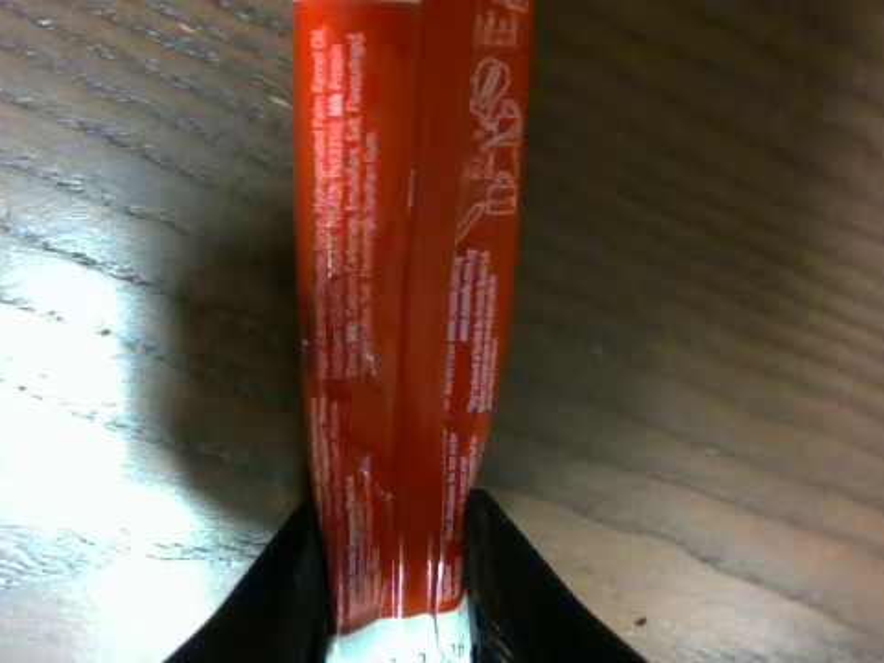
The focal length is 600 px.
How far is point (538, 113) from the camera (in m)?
0.081
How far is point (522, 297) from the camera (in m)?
0.089
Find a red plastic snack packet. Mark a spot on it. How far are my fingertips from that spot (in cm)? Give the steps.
Where the fingertips would meet: pixel (374, 548), depth: about 9.5 cm
Red plastic snack packet: pixel (411, 67), depth: about 6.9 cm
Ahead = object depth - fingertip depth = 6.9 - 9.5 = -2.6 cm
Right of the fingertips: about 0.4 cm
Down from the fingertips: about -6.5 cm
Total distance = sqrt(ahead^2 + right^2 + down^2) = sqrt((-2.6)^2 + 0.4^2 + (-6.5)^2) = 7.0 cm
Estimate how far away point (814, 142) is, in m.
0.088
